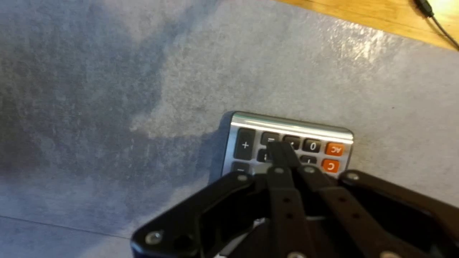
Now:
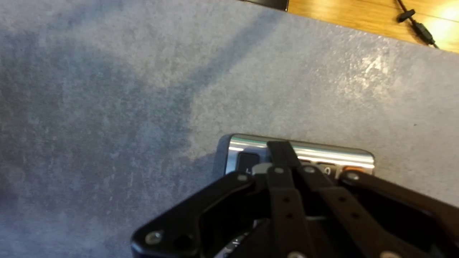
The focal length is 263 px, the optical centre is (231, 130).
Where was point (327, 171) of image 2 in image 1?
[313, 146]
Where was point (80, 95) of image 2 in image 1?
[101, 76]
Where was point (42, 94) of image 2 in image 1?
[67, 74]
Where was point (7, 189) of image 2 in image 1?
[40, 156]
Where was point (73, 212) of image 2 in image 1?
[98, 176]
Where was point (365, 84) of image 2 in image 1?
[353, 71]
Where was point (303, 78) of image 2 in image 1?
[299, 65]
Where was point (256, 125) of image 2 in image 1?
[257, 105]
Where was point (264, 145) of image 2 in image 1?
[261, 123]
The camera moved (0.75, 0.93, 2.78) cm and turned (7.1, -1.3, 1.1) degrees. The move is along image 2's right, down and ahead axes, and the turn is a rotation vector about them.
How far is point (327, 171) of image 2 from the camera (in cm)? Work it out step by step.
Same point in image 1: (313, 146)
Lens distortion: small
With the camera's turn undone = (313, 146) rotated by (-7.1, 1.3, -1.1) degrees = (322, 178)
Parallax in y = 178 - 171 = 7 px, too small to triangulate
Depth by eye ~ 17.8 cm
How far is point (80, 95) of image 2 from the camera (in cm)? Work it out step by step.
Same point in image 1: (101, 76)
Lens distortion: small
With the camera's turn undone = (101, 76) rotated by (-7.1, 1.3, -1.1) degrees = (110, 112)
Parallax in x = 110 - 80 = 30 px
Pixels from centre = 110 - 231 = -121 px
Depth = (focal length * move right - pixels from centre * move ahead) / parallax = (263 * 0.75 - (-121) * 2.78) / 30 = (197.25 - (-336.38)) / 30 = 533.63 / 30 = 17.8 cm
